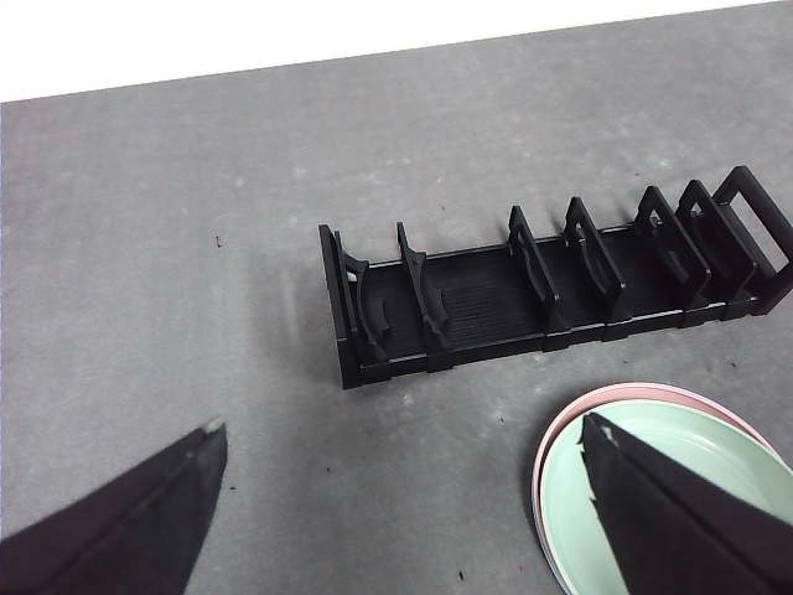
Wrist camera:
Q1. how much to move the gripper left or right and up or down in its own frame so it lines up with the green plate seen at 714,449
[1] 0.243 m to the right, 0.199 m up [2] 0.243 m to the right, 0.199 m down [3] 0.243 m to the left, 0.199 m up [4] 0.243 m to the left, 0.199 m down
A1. 2

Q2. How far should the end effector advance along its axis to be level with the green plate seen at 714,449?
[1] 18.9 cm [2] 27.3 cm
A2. 2

